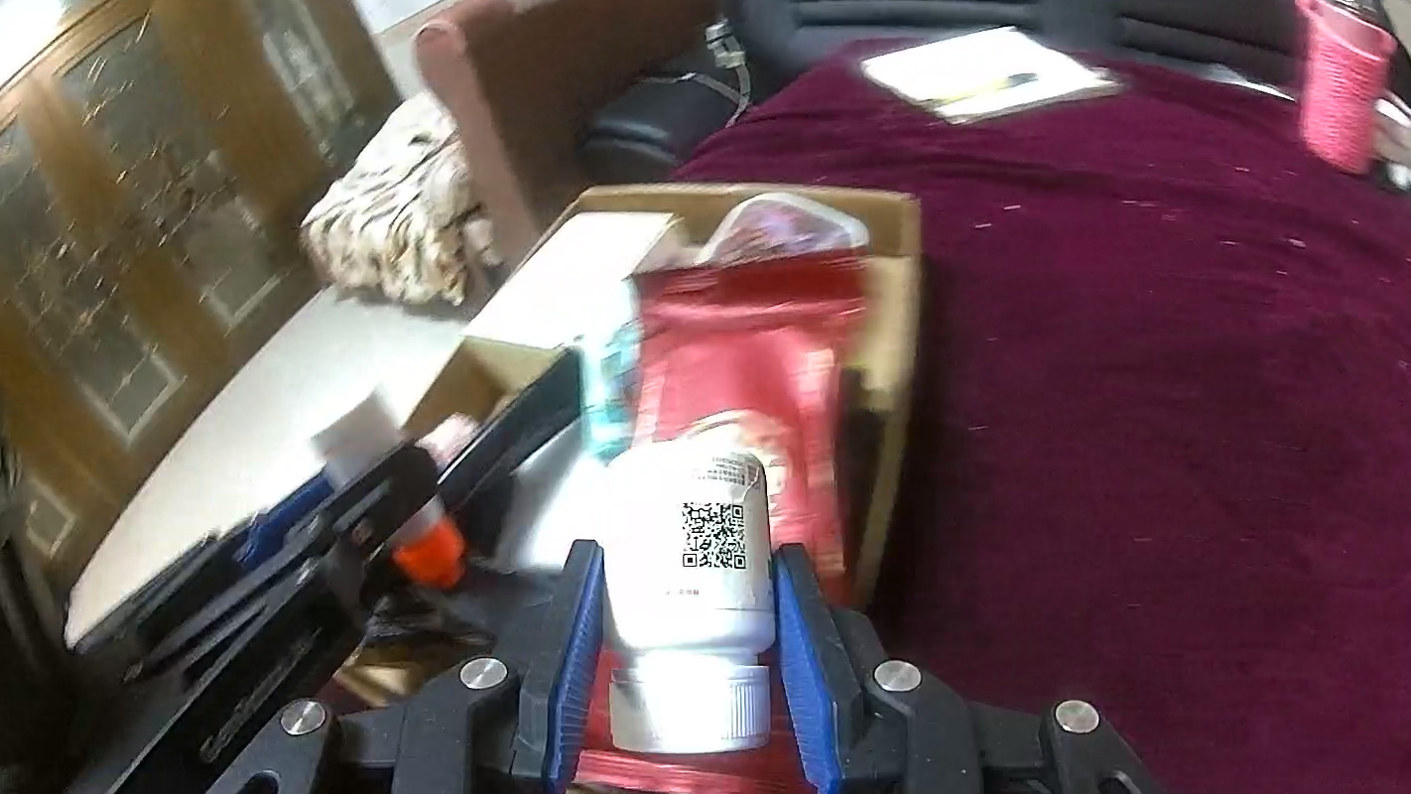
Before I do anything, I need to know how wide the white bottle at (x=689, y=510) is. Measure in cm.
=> 2.9 centimeters
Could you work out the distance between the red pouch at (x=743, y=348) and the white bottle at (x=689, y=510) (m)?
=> 0.089 meters
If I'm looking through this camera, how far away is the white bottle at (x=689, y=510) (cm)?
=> 10.4 centimeters
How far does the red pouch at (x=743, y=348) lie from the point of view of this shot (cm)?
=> 18.5 centimeters
